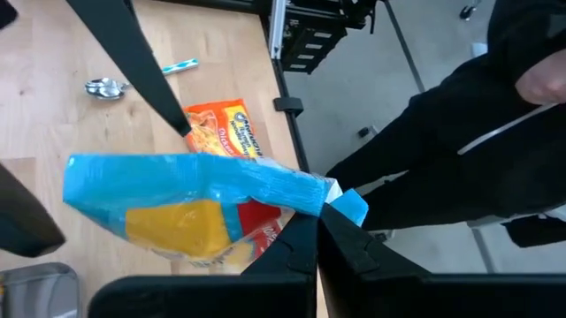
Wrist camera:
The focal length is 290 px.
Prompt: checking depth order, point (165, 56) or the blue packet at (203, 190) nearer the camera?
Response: The blue packet at (203, 190).

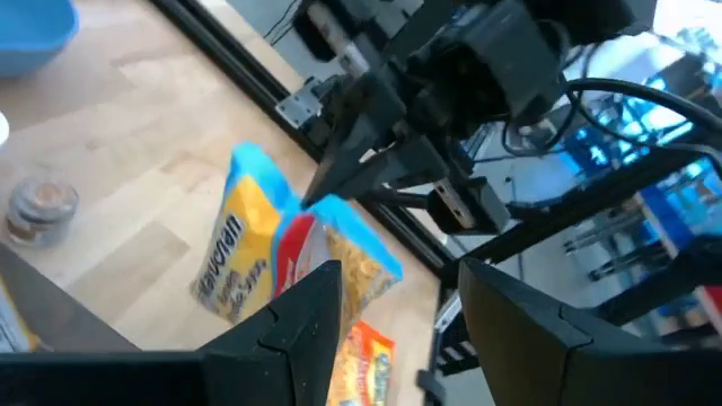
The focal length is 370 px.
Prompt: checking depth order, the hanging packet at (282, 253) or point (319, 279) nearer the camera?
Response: Point (319, 279).

